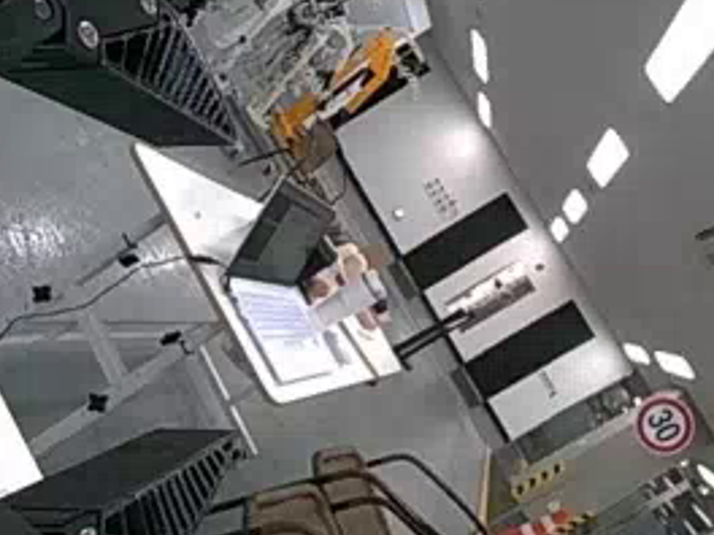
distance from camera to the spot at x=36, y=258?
~203 centimeters
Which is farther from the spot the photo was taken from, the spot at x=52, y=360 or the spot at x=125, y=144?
The spot at x=125, y=144
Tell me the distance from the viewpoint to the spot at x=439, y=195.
~886 centimeters
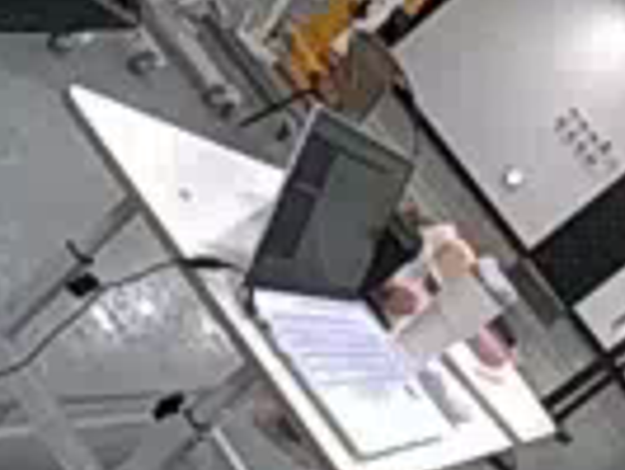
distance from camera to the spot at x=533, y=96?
~874 centimeters
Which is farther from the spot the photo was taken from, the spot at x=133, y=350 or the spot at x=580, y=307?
The spot at x=580, y=307
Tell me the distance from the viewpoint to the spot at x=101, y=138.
~126 centimeters
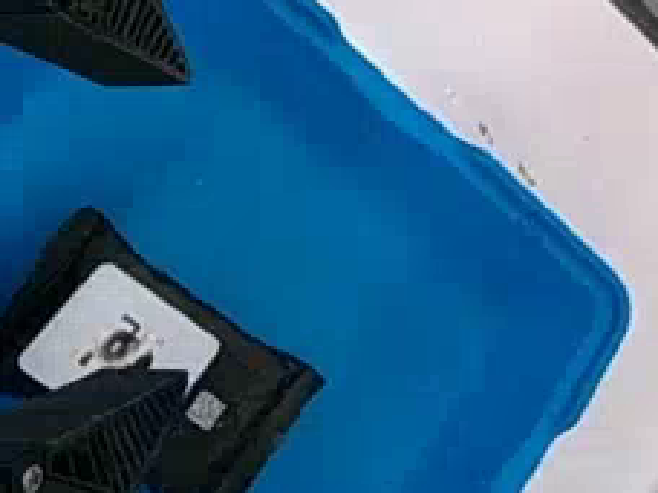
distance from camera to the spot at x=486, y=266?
~34 centimeters
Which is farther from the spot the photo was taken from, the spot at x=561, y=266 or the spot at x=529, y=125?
The spot at x=529, y=125
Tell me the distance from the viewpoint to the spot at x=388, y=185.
~33 centimeters
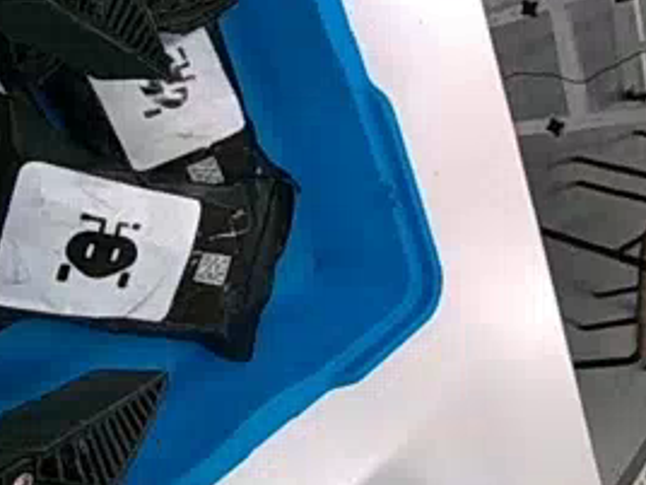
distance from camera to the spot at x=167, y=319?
~23 centimeters
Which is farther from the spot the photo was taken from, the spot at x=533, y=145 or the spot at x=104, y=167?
The spot at x=533, y=145
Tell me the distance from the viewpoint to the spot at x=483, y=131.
~41 centimeters
